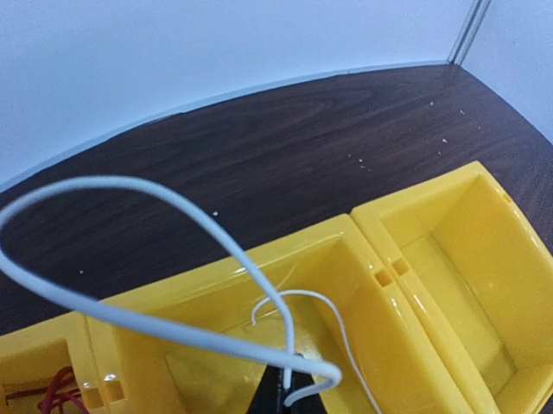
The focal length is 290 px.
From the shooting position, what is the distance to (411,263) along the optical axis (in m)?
0.206

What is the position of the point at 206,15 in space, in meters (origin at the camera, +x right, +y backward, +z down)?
(-0.078, -0.238, -0.200)

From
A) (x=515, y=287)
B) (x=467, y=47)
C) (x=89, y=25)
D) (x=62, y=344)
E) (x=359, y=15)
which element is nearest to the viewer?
(x=62, y=344)

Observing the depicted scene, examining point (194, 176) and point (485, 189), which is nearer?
point (485, 189)

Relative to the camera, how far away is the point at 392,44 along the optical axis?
0.414 m

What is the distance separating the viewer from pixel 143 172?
0.232m

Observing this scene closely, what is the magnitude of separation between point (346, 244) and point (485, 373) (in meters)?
0.165

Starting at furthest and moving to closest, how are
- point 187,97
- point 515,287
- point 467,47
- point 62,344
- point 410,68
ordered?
point 467,47 → point 410,68 → point 187,97 → point 515,287 → point 62,344

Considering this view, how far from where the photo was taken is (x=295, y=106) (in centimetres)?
30.8

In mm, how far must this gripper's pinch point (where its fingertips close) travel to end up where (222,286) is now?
38

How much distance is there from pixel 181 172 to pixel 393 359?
0.683 ft

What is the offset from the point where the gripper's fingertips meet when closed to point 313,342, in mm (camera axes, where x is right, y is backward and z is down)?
(17, -73, 25)

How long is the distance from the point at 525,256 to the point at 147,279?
0.254 metres

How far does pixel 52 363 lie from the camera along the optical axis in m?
0.085

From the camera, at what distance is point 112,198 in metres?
0.212

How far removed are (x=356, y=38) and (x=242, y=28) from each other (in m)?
0.188

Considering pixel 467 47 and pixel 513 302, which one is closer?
pixel 513 302

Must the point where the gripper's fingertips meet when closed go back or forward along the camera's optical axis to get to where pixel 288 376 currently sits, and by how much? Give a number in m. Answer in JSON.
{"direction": "back", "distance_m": 0.018}

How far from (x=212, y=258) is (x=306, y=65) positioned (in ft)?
0.980

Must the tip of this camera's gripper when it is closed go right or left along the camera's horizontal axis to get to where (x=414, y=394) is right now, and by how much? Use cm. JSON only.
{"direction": "right", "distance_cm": 5.5}

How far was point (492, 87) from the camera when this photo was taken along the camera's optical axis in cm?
50.4

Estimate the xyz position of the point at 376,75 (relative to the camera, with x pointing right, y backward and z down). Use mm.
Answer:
(138, -386, -209)

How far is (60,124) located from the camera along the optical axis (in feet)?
0.742

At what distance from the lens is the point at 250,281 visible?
115 mm

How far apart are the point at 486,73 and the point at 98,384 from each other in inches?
30.57

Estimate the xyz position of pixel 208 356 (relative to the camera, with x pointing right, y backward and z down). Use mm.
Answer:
(-44, -154, 83)

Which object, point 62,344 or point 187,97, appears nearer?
point 62,344
